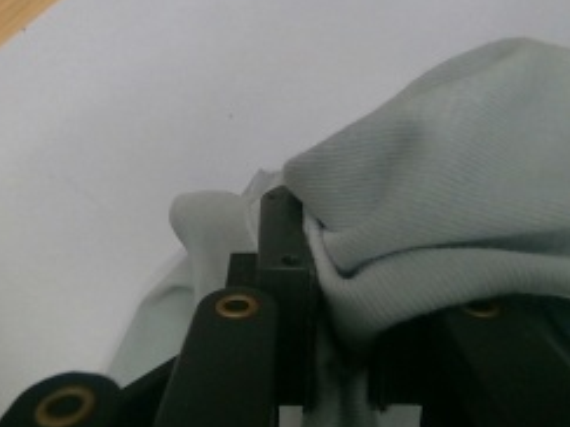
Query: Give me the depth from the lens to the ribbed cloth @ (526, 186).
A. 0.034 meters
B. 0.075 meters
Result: B
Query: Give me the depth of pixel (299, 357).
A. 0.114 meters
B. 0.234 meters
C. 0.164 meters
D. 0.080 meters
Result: D
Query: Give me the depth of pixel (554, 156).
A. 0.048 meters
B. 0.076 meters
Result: B
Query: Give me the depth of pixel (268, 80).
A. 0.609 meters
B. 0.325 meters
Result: B
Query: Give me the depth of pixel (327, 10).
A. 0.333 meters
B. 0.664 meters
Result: A
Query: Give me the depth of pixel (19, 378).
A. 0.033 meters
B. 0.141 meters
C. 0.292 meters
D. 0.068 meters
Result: C
